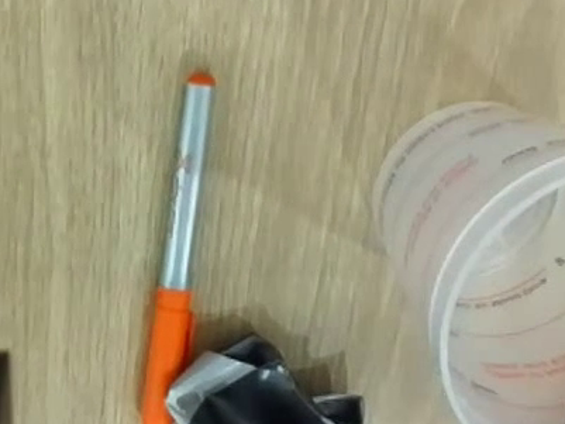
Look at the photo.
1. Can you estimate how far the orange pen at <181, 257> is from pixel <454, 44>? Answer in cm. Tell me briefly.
Approximately 11.5 cm.
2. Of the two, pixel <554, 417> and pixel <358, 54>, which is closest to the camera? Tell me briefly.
I'd say pixel <554, 417>.
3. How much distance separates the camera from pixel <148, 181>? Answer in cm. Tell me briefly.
Roughly 35.4 cm from the viewpoint.
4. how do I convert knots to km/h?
Multiply the speed in knots by 1.852 to get km/h.
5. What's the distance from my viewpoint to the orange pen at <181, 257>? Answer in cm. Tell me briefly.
The depth is 35.7 cm.
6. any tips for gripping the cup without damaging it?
Grip it gently, since the thin plastic wall could flex or crush if squeezed hard.
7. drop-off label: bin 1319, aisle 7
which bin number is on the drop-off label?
bin 1319
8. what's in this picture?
A pen, a translucent plastic cup on its side and a crumpled black and silver piece of plastic on a light wood-look surface.
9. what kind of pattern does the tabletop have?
light wood grain
